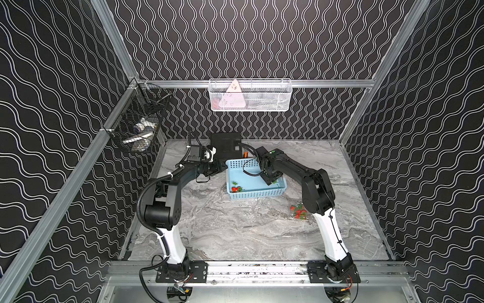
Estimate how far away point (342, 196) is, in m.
0.98
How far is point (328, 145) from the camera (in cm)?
120.4
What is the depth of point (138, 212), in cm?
46.8
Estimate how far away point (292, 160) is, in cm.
71.7
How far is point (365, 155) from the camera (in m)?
1.04
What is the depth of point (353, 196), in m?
0.98
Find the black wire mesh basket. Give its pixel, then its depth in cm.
(135, 128), 85.1 cm
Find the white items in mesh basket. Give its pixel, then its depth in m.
(143, 130), 0.876 m
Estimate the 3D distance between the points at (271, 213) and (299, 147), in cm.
48.8
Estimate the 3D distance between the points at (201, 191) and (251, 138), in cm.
48.9
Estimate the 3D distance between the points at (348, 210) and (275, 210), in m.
0.36
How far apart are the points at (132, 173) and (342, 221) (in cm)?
103.9
